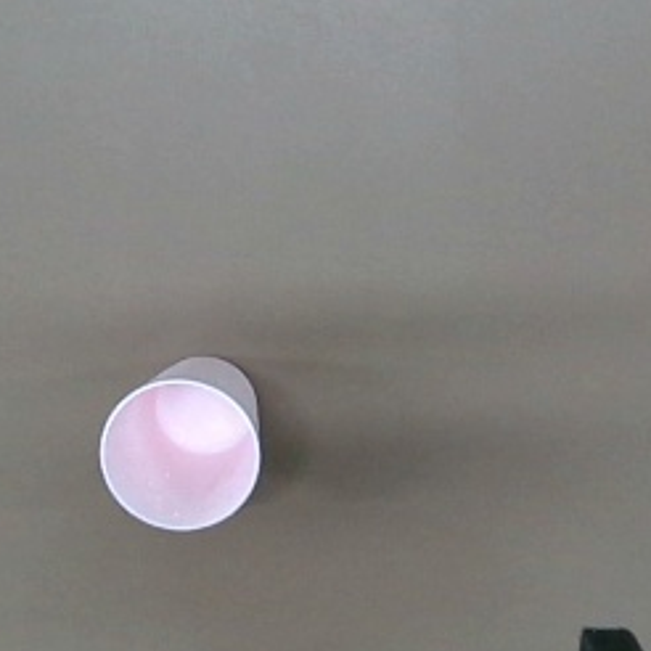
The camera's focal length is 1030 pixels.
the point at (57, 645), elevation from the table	0mm
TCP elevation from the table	399mm
